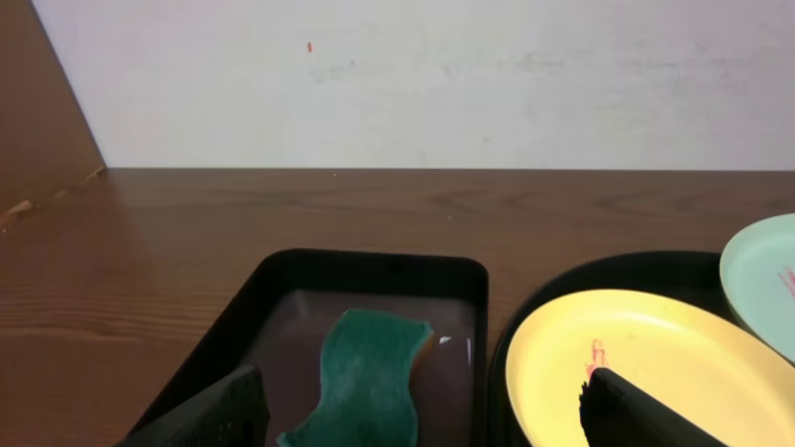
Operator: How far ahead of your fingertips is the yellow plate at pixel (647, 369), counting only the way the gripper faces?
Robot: around 15.3 centimeters
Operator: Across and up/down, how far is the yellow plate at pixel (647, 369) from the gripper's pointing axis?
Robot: right 15.4 centimeters, then down 13.8 centimeters
